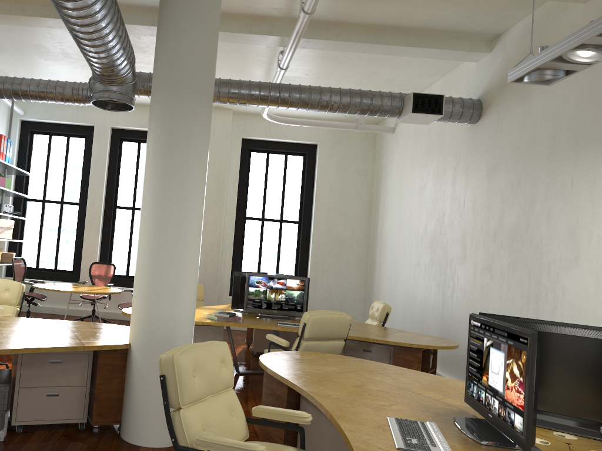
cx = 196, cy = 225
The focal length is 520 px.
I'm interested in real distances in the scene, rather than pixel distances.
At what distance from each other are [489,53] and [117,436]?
624 cm

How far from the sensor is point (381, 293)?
31.6ft

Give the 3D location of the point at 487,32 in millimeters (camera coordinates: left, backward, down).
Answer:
(-3501, -6290, -2330)

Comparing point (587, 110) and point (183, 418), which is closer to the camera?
point (183, 418)

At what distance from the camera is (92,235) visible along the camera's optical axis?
10682 millimetres

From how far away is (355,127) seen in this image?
9.68m

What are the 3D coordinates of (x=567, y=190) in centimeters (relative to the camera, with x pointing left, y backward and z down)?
(-350, -493, -33)

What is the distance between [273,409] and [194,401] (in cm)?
51

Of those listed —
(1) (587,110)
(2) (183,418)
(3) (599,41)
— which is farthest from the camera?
(1) (587,110)

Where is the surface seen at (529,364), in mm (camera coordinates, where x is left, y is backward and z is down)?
(-1397, -2187, 583)

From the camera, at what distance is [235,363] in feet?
21.8

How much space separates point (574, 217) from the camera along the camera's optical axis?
189 inches

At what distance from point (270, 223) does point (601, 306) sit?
14.3 metres

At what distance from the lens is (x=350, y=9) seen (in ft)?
19.7

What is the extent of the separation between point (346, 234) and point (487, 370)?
8.18 m

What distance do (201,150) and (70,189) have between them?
13146 millimetres

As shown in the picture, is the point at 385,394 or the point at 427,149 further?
the point at 427,149

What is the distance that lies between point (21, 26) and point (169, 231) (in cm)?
487

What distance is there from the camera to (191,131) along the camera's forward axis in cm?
410

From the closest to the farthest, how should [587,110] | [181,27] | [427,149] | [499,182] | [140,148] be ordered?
[181,27]
[587,110]
[499,182]
[427,149]
[140,148]

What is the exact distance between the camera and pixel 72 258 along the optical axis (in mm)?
16642

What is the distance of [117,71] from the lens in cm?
559

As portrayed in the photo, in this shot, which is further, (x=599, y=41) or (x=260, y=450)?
(x=599, y=41)
